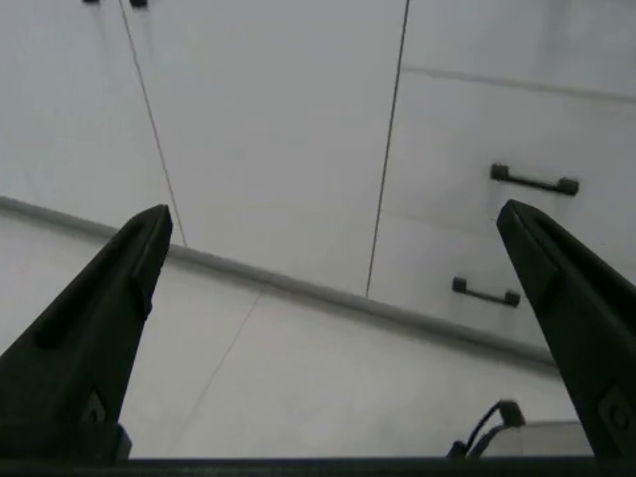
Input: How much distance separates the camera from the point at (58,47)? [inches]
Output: That's 26.3in.
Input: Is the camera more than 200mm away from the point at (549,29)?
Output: yes
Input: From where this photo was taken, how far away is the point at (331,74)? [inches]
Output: 21.8in, roughly.
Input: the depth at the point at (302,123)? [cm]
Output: 61.2cm, roughly.
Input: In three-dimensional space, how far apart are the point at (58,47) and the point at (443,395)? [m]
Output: 0.863m
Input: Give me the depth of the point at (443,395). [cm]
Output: Close to 76.1cm.
